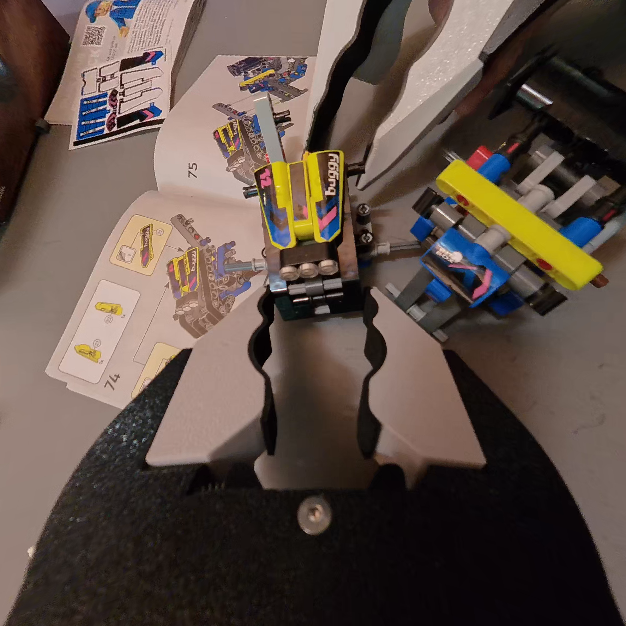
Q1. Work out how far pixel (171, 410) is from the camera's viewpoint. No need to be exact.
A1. 3 in.

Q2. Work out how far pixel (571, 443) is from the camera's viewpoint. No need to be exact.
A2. 5 in.

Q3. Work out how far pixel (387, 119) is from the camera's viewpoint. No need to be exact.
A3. 5 in.

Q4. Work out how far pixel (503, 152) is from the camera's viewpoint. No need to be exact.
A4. 4 in.

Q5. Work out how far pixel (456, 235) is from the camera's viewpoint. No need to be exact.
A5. 4 in.

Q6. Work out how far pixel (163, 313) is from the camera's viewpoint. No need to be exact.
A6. 7 in.

